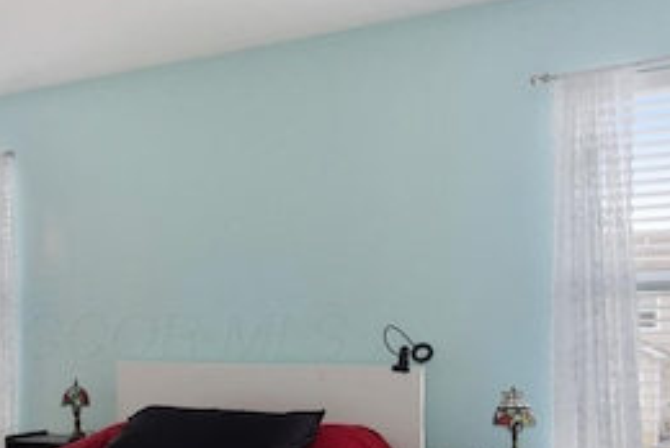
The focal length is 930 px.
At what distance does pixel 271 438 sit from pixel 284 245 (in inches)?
44.5

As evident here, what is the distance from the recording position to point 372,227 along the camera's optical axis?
4.25 metres

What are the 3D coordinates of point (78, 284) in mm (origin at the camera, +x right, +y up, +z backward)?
(-1393, -323, -4897)

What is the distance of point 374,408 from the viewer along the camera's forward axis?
158 inches

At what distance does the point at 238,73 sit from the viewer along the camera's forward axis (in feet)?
15.2

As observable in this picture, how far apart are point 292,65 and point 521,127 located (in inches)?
43.8

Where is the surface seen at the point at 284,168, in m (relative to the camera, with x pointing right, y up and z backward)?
(-0.25, 0.26, -4.46)

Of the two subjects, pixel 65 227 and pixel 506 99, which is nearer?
pixel 506 99

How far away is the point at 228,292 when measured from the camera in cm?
451

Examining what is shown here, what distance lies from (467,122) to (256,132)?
3.30ft

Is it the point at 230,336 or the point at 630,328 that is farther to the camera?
the point at 230,336

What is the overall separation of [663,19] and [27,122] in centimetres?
322

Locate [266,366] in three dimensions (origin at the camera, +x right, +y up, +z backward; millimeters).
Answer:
(-317, -661, -4247)

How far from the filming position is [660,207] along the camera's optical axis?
384 centimetres

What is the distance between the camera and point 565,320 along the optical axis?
383cm

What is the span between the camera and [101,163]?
4.93 m

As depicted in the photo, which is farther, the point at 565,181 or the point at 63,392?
the point at 63,392

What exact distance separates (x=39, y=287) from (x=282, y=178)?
1583mm

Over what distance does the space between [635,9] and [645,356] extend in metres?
1.36

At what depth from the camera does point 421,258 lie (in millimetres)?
4148

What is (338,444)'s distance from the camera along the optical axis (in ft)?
12.0
